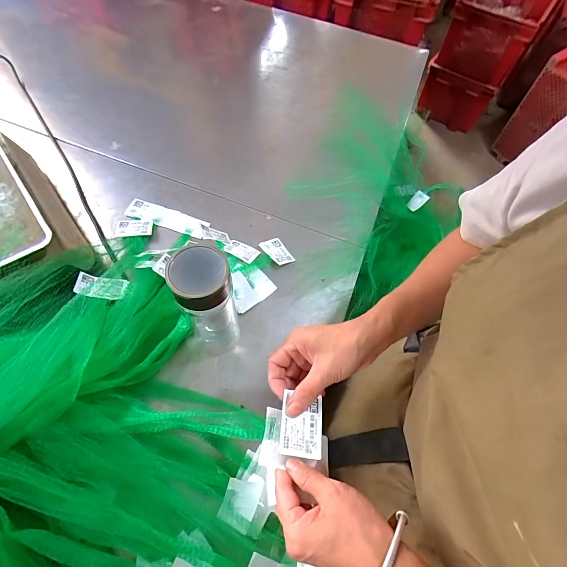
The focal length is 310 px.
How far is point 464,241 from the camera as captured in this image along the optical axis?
0.350 metres

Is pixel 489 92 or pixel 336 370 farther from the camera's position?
pixel 489 92

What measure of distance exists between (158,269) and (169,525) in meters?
0.322

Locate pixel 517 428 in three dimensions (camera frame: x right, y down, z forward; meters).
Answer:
(0.136, 0.084, 0.182)

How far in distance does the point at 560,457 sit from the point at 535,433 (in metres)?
0.014

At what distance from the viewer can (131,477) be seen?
1.172 ft

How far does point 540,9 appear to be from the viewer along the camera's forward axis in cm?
166.3

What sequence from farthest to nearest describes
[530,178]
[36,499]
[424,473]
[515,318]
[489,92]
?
[489,92] > [36,499] > [424,473] > [530,178] > [515,318]

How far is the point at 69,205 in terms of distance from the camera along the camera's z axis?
1.932 feet

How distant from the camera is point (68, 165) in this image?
2.058 ft

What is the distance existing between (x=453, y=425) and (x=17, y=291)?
1.558 feet

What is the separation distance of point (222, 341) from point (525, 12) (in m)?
2.362

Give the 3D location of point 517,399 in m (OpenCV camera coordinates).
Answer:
(0.139, 0.069, 0.186)

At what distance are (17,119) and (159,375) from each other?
658mm

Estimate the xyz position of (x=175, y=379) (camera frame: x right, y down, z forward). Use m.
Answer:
(-0.155, 0.137, 0.449)

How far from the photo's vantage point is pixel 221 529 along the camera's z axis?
358 millimetres

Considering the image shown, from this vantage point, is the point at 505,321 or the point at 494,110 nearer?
the point at 505,321

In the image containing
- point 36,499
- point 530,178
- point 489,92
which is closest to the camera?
point 530,178

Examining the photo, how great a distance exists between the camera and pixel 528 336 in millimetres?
188

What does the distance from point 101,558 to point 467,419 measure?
36.4 cm

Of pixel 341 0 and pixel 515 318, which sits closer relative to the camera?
pixel 515 318

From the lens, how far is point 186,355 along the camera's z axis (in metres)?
0.471

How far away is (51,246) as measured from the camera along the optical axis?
44.5cm
